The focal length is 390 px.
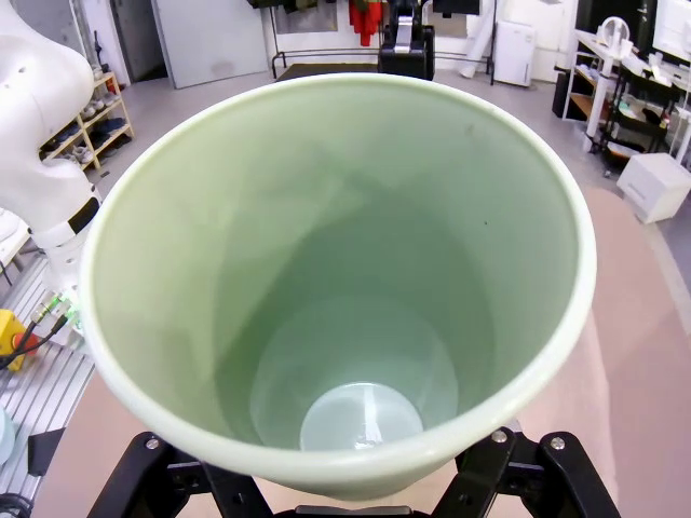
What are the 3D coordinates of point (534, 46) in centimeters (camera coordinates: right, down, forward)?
(158.0, -189.8, 273.0)

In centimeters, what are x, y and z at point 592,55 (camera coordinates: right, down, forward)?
(168.9, -148.8, 208.6)

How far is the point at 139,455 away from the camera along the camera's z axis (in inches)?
3.19

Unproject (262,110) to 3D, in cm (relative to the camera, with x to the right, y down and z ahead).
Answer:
(-2.6, -4.7, 10.9)

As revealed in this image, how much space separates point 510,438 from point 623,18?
4.048 m

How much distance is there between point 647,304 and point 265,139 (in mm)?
410

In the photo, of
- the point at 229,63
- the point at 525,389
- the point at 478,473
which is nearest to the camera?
the point at 525,389

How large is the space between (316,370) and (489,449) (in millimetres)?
91

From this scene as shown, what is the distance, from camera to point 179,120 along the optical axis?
2.817 metres

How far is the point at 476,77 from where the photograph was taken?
3178 mm

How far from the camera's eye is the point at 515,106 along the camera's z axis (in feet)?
8.883

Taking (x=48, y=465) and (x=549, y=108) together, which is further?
(x=549, y=108)

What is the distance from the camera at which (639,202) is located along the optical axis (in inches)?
65.15

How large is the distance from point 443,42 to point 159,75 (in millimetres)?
3297

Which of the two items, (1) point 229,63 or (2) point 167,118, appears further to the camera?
(1) point 229,63

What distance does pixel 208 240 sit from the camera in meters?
0.114

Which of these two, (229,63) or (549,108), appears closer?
(549,108)

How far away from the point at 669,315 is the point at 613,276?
80mm

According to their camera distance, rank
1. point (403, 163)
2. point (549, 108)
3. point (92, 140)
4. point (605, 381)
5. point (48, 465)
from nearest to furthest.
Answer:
point (403, 163) < point (605, 381) < point (48, 465) < point (92, 140) < point (549, 108)

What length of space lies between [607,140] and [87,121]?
3.548m

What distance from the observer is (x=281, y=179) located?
0.121 meters

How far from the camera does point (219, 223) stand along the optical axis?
0.116 meters

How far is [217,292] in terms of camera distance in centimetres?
12.0
